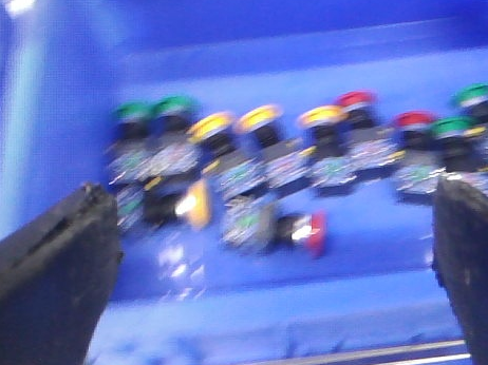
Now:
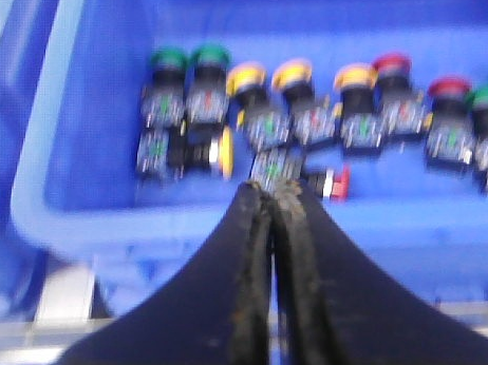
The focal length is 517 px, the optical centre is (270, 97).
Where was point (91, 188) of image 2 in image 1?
hidden
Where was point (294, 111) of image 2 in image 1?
[263, 156]
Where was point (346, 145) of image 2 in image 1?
[316, 184]
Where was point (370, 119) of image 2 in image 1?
[338, 160]
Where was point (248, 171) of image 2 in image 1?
[222, 222]
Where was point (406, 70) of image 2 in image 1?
[371, 105]
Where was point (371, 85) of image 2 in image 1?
[337, 121]
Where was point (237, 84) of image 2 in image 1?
[204, 134]
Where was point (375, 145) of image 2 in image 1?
[344, 182]
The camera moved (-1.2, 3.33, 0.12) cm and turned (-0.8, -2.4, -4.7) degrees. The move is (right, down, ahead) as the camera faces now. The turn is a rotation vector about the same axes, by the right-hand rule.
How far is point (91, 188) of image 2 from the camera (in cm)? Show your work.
Match in image 1: hidden, so can't triangulate
Depth by eye ≈ 32.5 cm
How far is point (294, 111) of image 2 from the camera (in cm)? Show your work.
Match in image 1: (263, 156)
Lens distortion: small
Corrected for the turn = (263, 156) rotated by (0.8, 2.4, 4.7) degrees = (280, 149)
Disparity in y = 149 - 111 = 38 px
Pixels from centre = 149 - 97 = 52 px
Depth = (focal length * move down - pixels from centre * move ahead) / disparity = (517 * 3.33 - 52 * 0.12) / 38 = (1721.61 - 6.24) / 38 = 1715.37 / 38 = 45.1 cm
